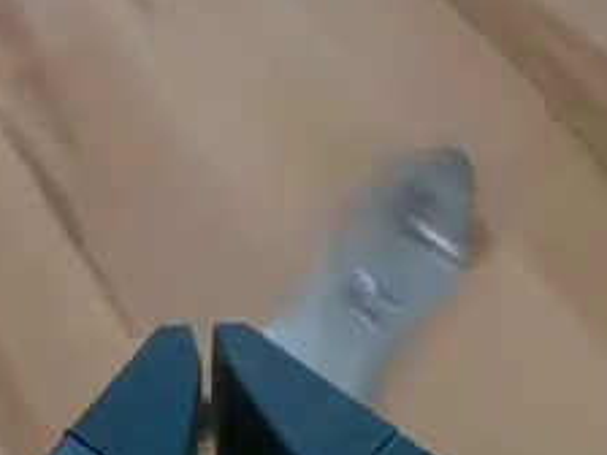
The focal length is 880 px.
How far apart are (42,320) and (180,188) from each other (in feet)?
0.171

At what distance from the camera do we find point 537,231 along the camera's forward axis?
22.5cm

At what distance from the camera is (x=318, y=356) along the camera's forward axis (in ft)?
0.715

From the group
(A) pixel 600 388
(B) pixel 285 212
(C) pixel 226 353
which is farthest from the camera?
(B) pixel 285 212

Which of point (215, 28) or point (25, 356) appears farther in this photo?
point (215, 28)

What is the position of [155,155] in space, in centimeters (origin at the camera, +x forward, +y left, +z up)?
(24.7, 4.2, 2.0)

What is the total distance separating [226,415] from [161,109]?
0.170 m

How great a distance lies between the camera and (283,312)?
22.5 centimetres

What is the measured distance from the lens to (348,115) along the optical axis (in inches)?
9.58

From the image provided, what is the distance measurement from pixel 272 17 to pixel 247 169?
0.049 m

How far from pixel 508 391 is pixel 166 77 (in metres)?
0.126

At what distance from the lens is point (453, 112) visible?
0.786ft

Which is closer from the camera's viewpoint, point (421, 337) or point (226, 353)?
point (226, 353)

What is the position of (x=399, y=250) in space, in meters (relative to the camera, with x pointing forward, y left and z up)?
(0.225, -0.022, -0.006)

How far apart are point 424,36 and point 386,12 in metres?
0.013

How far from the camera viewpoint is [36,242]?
242 mm

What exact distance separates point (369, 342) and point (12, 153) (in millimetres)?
119

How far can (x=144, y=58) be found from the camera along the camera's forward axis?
0.259 meters

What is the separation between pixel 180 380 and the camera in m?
0.087

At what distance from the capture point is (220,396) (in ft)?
0.310

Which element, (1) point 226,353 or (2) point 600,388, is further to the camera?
(2) point 600,388

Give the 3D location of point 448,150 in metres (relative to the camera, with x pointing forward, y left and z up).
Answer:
(0.236, -0.036, 0.020)

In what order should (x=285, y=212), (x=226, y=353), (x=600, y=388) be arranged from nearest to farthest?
(x=226, y=353), (x=600, y=388), (x=285, y=212)
